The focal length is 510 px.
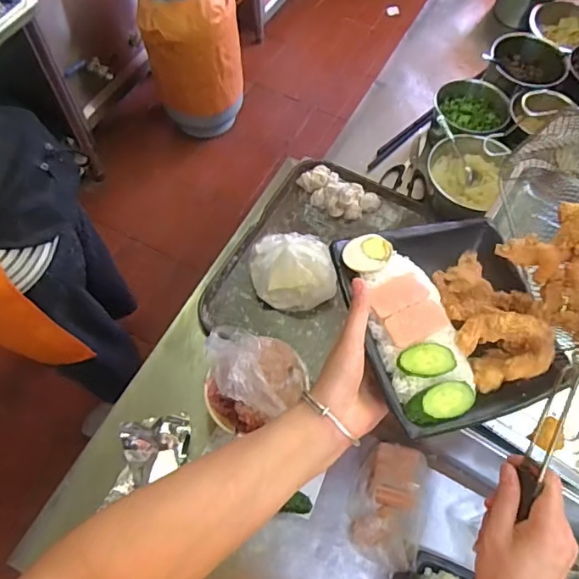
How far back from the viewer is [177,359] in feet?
2.637

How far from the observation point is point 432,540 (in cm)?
74.0

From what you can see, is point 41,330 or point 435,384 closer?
point 435,384

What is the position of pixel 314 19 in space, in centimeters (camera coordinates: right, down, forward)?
(12.0, -119.0, 227.2)

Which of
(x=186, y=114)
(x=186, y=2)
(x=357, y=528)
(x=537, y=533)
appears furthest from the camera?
(x=186, y=114)

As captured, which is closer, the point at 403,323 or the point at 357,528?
the point at 403,323

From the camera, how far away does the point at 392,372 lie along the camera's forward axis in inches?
18.34

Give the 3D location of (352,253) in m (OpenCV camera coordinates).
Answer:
(0.064, -0.036, 0.505)

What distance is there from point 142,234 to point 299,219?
0.977m

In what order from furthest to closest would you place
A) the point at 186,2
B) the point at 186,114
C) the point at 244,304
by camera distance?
1. the point at 186,114
2. the point at 186,2
3. the point at 244,304

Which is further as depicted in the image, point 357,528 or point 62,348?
point 62,348

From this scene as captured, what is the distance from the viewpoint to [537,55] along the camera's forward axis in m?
1.040

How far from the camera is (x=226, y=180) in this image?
73.43 inches

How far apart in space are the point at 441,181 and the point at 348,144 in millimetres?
205

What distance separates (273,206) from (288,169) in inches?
3.42

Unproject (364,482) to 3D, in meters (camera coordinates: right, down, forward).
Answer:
(0.110, 0.277, 0.725)

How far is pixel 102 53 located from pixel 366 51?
107.2 cm

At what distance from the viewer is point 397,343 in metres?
0.465

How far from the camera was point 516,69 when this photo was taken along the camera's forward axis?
1.065 m

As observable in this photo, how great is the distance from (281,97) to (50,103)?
909 millimetres

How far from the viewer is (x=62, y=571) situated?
34.8cm

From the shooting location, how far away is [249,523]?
0.404 metres

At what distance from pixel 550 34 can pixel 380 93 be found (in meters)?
0.418
